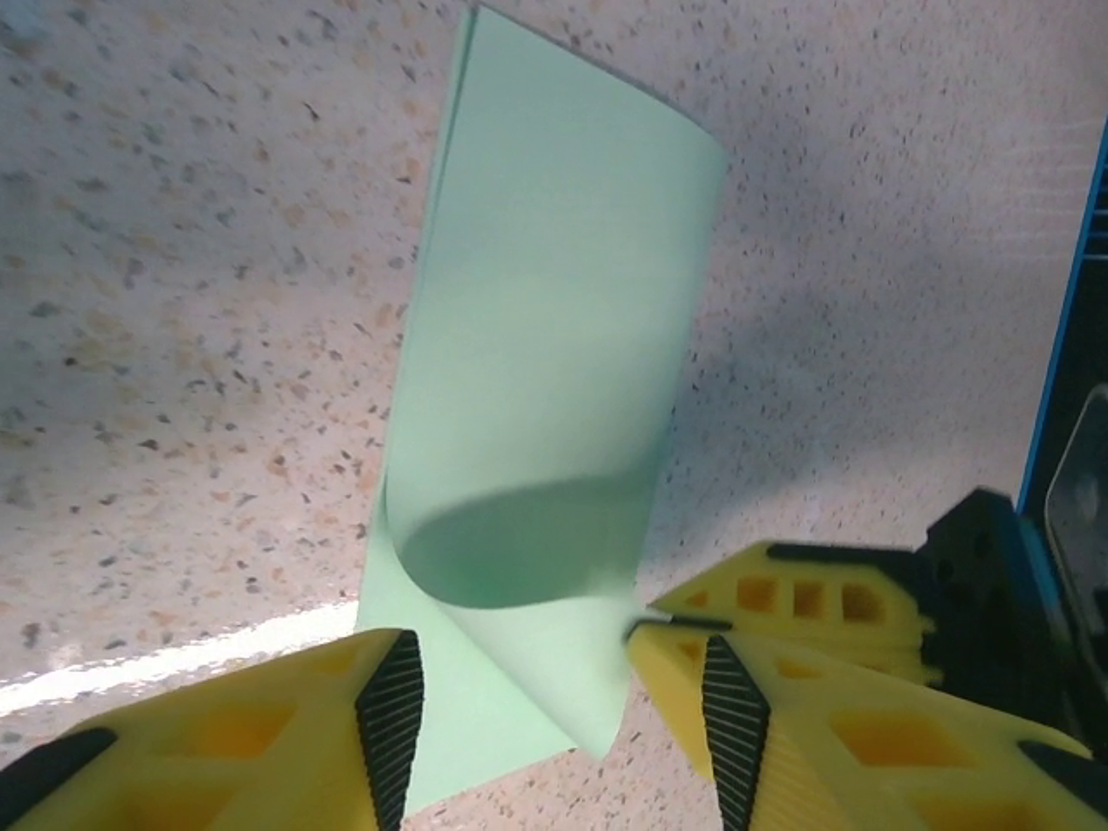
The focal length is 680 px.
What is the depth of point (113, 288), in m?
0.109
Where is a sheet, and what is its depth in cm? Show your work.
Pixel: (554, 312)
Opposite edges: (490, 658), (598, 68)
Span in the image = sqrt((598 - 490)**2 + (658 - 68)**2) = 600 px
Physical span ~ 15.4 cm
Depth = focal length * physical span / span in the image = 680 * 15.4 / 600 = 17.5 cm
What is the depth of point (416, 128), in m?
0.138
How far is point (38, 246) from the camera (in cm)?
10.1
